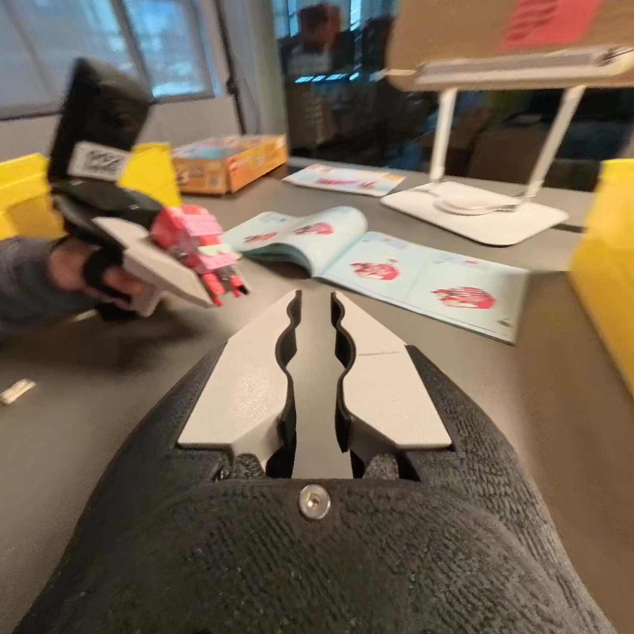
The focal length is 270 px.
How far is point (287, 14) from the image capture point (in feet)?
10.72

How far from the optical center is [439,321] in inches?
9.43

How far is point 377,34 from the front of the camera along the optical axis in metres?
3.62

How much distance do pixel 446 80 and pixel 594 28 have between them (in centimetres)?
13.2

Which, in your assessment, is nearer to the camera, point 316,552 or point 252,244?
point 316,552

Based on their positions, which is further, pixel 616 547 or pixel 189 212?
pixel 189 212

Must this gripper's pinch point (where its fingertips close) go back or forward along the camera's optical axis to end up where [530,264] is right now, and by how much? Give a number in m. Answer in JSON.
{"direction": "forward", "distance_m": 0.143}

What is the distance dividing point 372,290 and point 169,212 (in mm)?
190

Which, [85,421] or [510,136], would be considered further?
[510,136]

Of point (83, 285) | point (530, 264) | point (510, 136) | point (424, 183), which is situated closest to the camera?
point (83, 285)

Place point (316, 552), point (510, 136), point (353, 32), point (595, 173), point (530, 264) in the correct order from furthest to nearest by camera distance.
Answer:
point (353, 32), point (595, 173), point (510, 136), point (530, 264), point (316, 552)

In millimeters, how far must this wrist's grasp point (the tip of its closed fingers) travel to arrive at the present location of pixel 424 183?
494

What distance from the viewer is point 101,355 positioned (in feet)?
0.77

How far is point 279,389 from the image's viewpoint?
7.8cm

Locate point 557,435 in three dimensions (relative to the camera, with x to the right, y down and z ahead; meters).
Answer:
(0.146, 0.072, 0.162)

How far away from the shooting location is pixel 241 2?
253.1cm

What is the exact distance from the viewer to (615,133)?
8.849 feet

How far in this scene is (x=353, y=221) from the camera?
0.35m

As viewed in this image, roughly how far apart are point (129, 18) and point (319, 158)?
84.50 inches

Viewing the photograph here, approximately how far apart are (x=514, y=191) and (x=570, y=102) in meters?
0.18

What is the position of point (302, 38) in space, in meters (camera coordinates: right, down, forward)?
(-0.164, -3.188, 3.041)

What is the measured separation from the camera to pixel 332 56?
3241 millimetres

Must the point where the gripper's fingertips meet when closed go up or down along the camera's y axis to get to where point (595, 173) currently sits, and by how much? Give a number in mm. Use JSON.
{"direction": "up", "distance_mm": 1352}

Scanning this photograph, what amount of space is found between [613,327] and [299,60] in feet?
13.62

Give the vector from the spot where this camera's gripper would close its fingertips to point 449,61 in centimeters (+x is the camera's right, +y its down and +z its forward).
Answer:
(16.3, -29.9, 17.3)

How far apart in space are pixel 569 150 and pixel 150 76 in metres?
4.39

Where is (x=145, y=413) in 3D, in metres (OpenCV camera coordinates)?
(-0.122, 0.069, 0.190)
